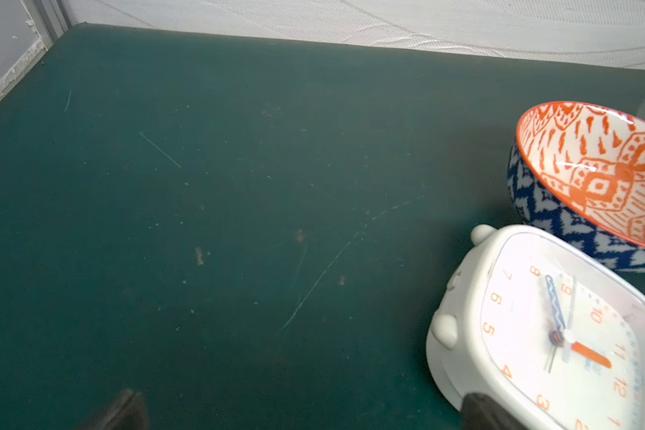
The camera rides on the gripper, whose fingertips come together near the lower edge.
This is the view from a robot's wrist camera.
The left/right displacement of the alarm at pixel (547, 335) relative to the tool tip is 11 centimetres to the right.
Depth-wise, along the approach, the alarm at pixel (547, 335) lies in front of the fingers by 5 centimetres.
